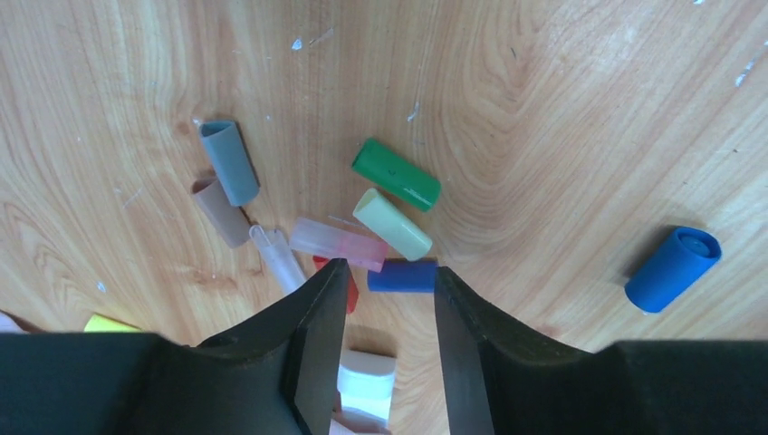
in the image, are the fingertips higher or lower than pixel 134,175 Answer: In the image, the fingertips appear lower than pixel 134,175.
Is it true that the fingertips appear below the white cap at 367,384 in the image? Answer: No.
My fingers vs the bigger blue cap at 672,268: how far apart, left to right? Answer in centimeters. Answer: 10 centimeters to the right to line up with the bigger blue cap at 672,268.
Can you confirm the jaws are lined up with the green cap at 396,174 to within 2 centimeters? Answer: no
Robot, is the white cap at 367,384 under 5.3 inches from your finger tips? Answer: yes
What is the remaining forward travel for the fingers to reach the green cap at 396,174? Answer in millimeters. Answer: I'd say 13 millimeters.
